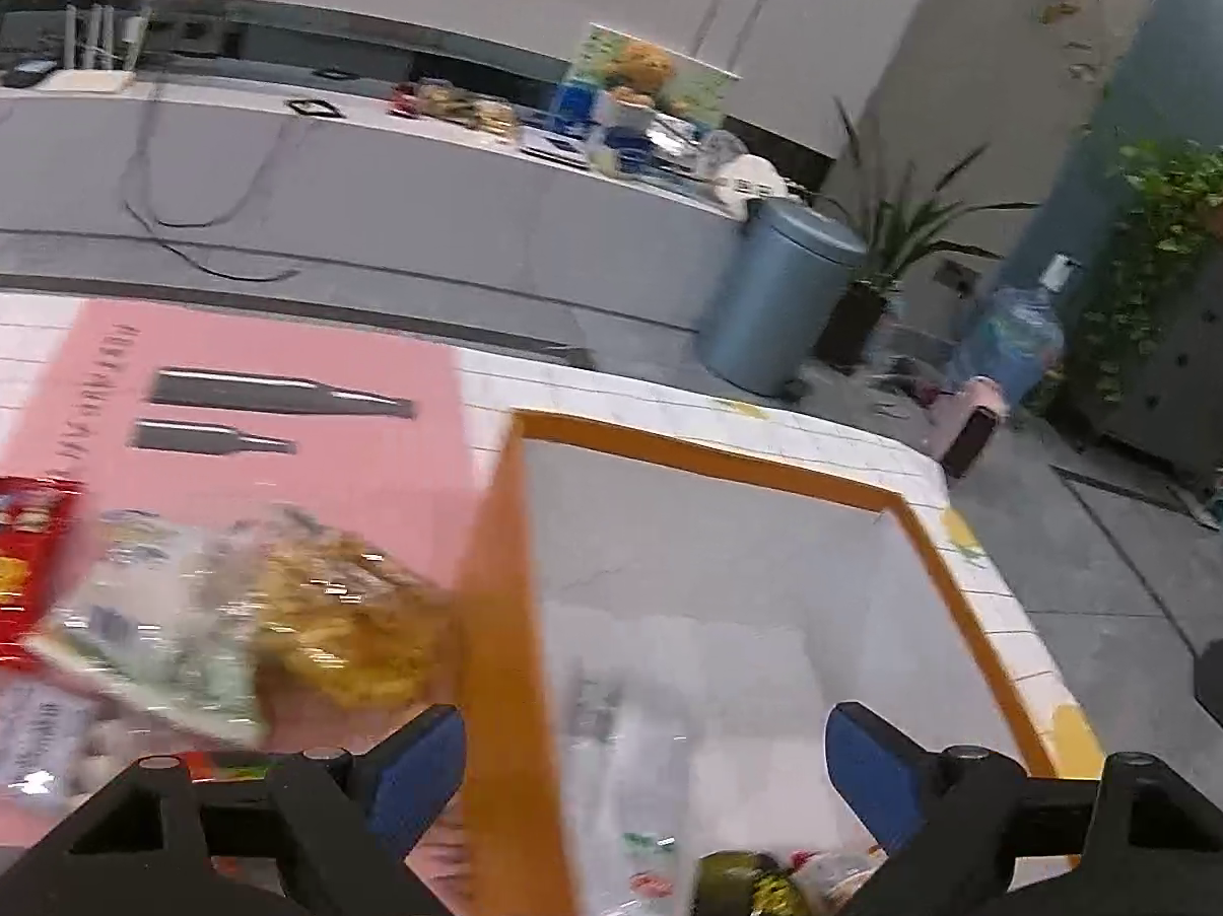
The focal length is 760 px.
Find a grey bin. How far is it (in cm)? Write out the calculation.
Location: (774, 293)
Edges: (724, 272), (826, 323)
Size in the image = √((826 − 724)² + (323 − 272)²) = 114 px
Actual size ≈ 24.1 cm
Depth = focal length × actual size / size in the image = 760 × 24.1 / 114 = 160.7 cm
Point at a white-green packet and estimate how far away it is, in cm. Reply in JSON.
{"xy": [144, 628], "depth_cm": 23.7}
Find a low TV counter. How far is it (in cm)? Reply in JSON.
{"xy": [337, 164], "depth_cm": 120.1}
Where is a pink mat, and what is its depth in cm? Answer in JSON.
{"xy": [255, 408], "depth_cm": 40.0}
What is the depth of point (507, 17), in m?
1.297
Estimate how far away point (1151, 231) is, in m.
1.901
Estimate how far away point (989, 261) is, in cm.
205.0
